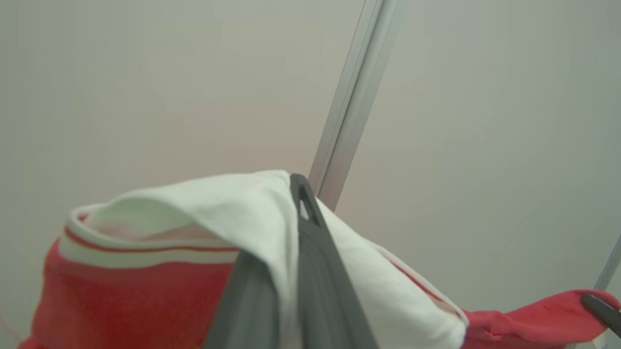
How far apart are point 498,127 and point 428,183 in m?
0.18

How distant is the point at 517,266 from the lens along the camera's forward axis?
2.281 ft

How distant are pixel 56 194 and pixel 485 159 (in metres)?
0.73

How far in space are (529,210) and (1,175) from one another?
978mm

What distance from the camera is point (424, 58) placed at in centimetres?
46.8

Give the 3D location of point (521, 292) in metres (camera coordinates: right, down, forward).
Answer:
(0.522, 0.291, 0.717)

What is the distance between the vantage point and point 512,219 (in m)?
0.65

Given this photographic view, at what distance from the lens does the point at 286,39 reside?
39.5 centimetres

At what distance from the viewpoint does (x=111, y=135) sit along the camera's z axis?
36.7cm

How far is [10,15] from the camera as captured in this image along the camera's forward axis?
11.51 inches

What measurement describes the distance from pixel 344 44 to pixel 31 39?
16.14 inches

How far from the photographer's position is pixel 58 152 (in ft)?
1.16

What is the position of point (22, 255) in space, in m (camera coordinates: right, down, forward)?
(-0.415, 0.118, 0.374)

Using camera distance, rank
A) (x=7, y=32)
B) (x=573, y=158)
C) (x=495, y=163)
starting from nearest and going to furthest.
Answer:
(x=7, y=32)
(x=495, y=163)
(x=573, y=158)

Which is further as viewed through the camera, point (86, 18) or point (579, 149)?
point (579, 149)

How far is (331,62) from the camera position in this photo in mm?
425

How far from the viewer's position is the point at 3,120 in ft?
1.06

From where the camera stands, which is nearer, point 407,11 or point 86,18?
point 86,18

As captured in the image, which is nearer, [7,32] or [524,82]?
[7,32]

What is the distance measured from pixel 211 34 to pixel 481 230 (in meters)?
0.64

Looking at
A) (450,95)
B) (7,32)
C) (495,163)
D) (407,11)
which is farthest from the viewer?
(495,163)

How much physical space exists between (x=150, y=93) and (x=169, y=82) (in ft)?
0.09

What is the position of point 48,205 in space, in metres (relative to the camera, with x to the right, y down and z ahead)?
(-0.370, 0.045, 0.372)
